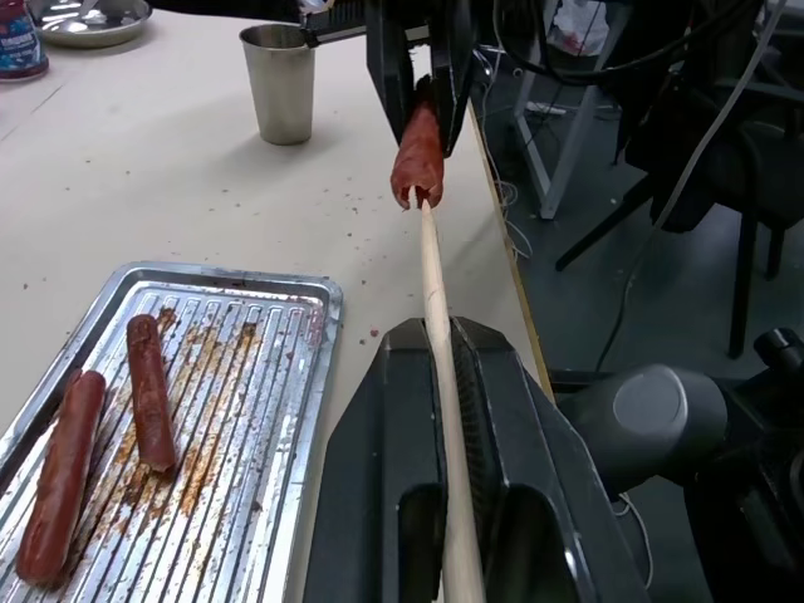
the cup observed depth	40.7 cm
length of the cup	10.5 cm
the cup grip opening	5.3 cm
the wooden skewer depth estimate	10.6 cm
